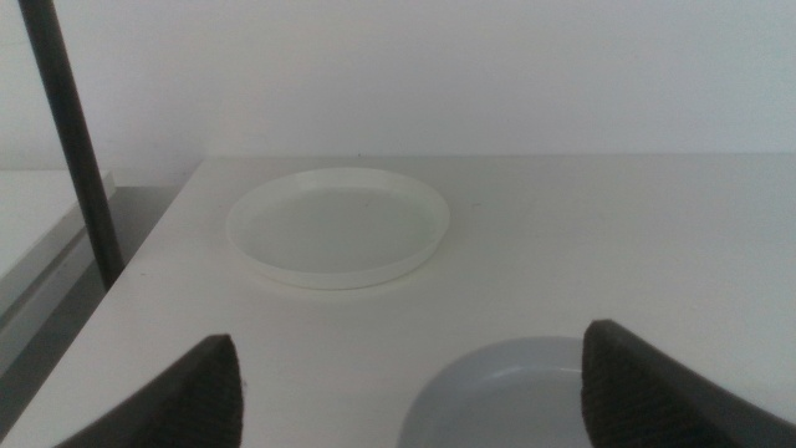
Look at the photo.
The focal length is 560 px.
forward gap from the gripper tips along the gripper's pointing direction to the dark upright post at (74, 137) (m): 0.30
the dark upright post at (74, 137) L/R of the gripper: left
